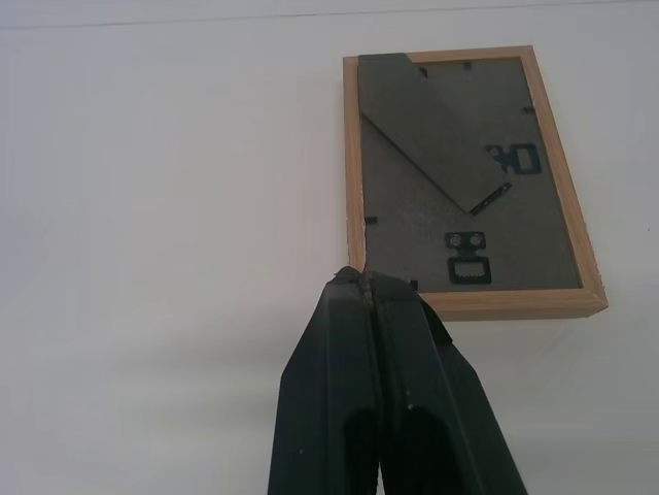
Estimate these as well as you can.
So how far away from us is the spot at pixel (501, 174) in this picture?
Roughly 21.2 cm
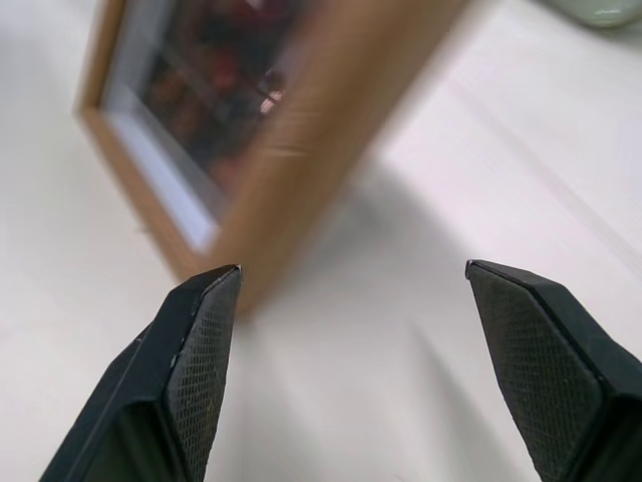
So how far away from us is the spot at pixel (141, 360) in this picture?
Roughly 6.2 cm
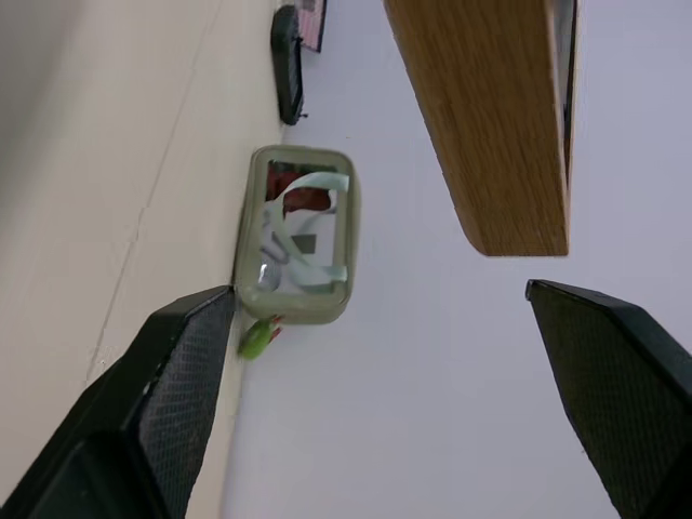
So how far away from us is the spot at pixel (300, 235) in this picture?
Roughly 59.0 cm
